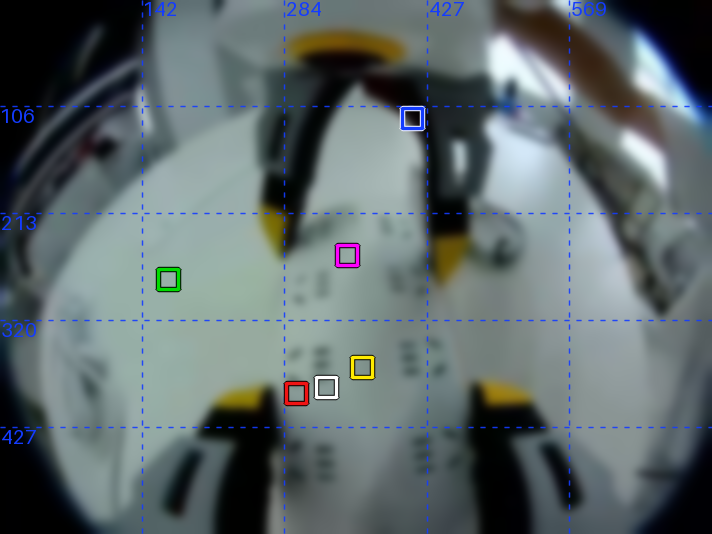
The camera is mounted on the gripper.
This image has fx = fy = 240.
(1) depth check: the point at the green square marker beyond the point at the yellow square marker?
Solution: yes
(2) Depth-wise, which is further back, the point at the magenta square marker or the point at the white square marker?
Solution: the point at the magenta square marker
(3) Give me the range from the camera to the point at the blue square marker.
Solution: 9.4 centimeters
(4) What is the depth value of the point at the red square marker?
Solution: 9.2 centimeters
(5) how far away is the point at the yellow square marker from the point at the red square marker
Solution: 3.2 centimeters
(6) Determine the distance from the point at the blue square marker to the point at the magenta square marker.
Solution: 8.7 centimeters
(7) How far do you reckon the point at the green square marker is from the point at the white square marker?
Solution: 20.2 centimeters
